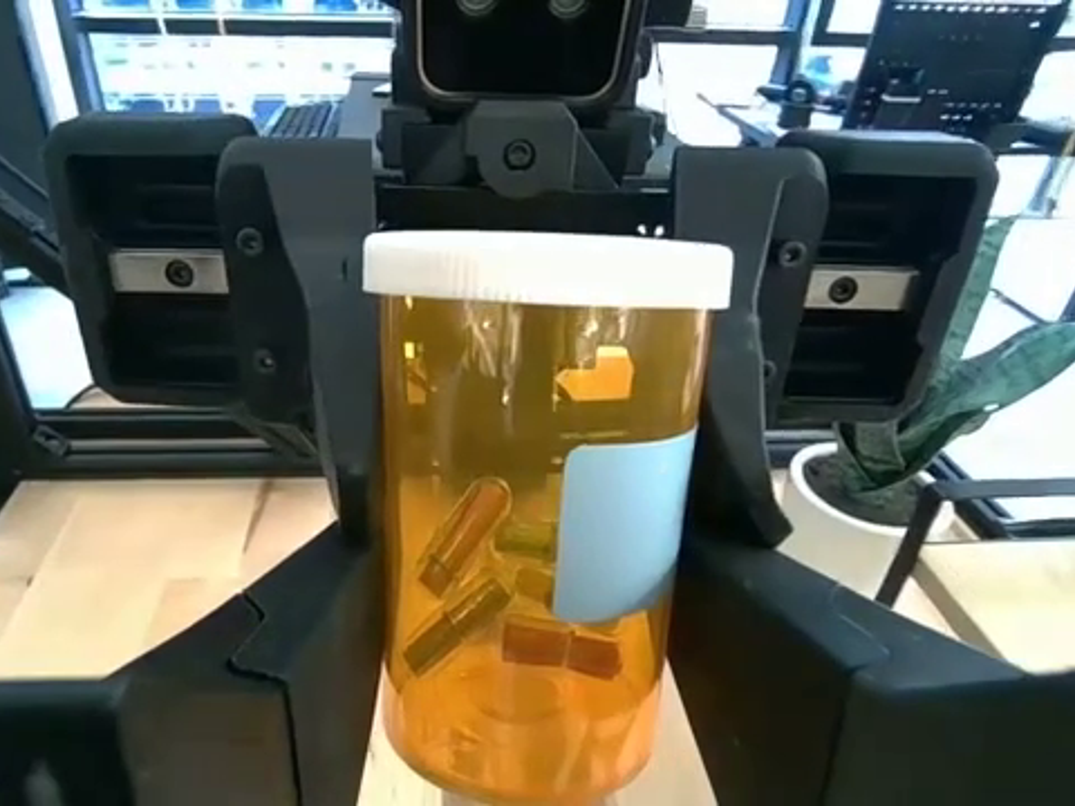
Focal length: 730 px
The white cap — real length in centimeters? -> about 4.3 cm
